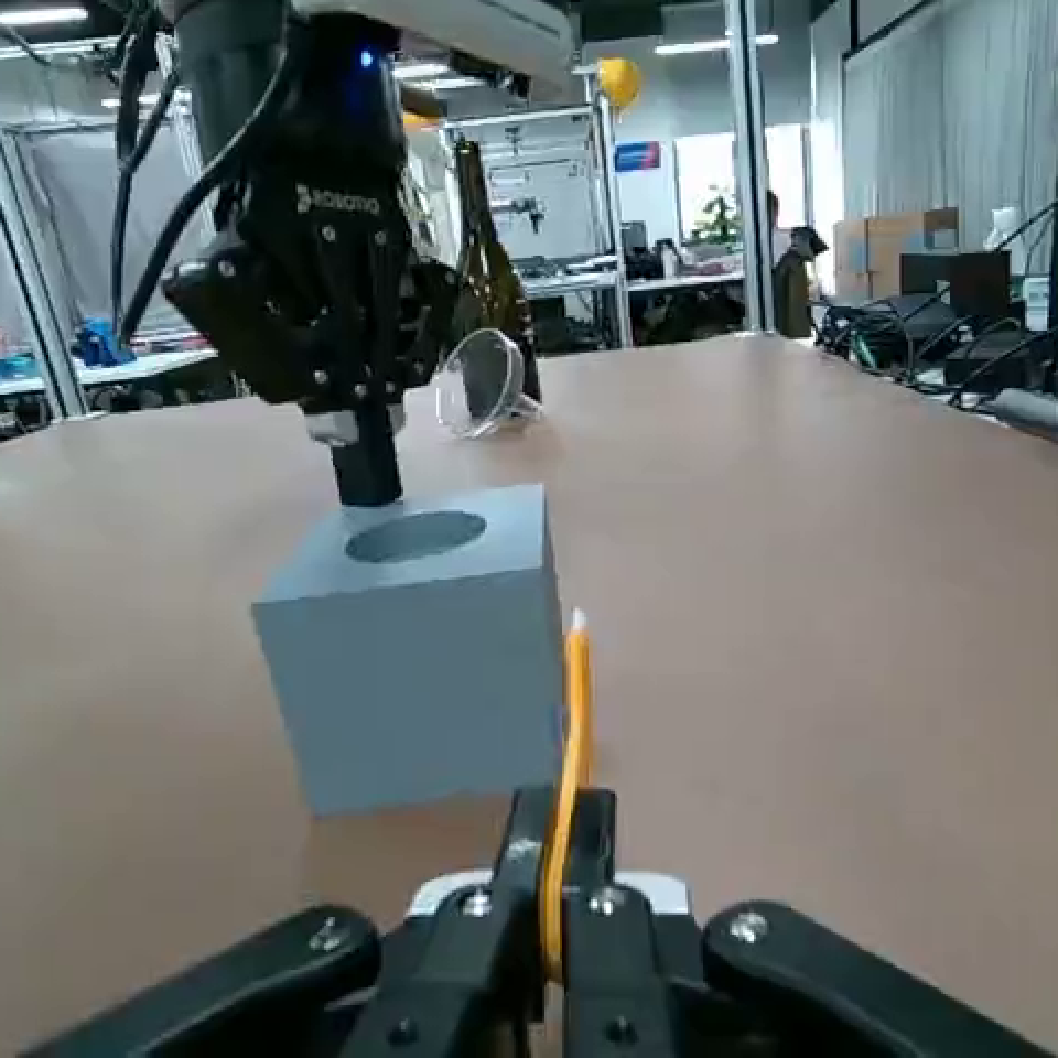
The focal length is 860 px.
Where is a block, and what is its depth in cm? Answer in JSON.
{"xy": [406, 622], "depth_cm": 26.0}
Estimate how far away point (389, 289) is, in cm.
32.9
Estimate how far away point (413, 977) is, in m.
0.090
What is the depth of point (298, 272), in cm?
29.8
